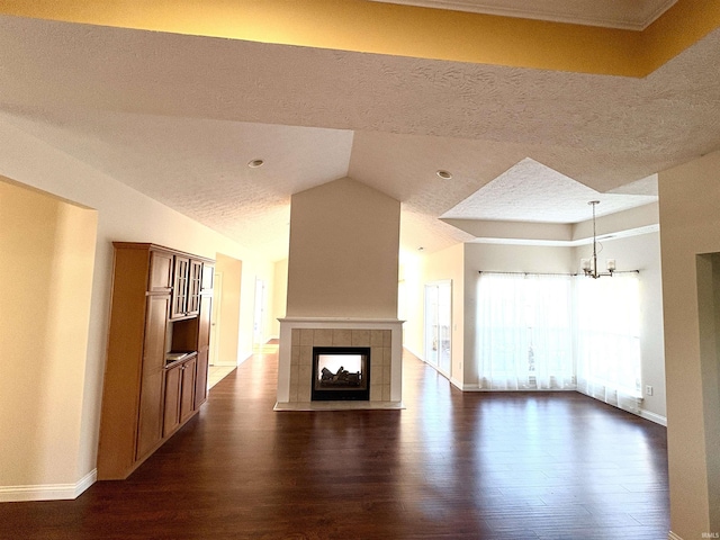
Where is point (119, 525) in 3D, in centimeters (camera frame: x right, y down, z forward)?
(-163, 174, 235)

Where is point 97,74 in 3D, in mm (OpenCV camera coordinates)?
(-1052, -782, 1385)

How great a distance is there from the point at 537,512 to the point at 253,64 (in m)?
3.35

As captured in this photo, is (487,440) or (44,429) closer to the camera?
(44,429)

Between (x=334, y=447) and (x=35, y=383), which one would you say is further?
(x=334, y=447)

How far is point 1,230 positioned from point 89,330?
1.00 metres

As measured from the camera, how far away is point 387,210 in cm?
543

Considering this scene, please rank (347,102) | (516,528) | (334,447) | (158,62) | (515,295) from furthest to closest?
(515,295)
(334,447)
(516,528)
(347,102)
(158,62)

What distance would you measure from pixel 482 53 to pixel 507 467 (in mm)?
3447

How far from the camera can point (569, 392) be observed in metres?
5.84

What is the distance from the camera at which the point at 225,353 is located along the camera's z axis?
23.6 feet

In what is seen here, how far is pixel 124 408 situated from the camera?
2.93m

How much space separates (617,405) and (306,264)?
16.4ft

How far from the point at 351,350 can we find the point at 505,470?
2.57 m

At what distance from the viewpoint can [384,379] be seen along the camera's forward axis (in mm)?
5207

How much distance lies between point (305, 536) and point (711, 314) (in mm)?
2929

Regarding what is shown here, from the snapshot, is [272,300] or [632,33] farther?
[272,300]

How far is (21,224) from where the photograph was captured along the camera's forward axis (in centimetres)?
268

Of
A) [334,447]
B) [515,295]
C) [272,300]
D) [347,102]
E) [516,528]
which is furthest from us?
[272,300]

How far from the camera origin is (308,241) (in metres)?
5.27

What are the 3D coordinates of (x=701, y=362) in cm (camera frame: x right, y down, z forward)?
(205, 56, 208)

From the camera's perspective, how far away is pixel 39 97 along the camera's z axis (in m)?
1.59

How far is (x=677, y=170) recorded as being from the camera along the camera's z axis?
88.4 inches
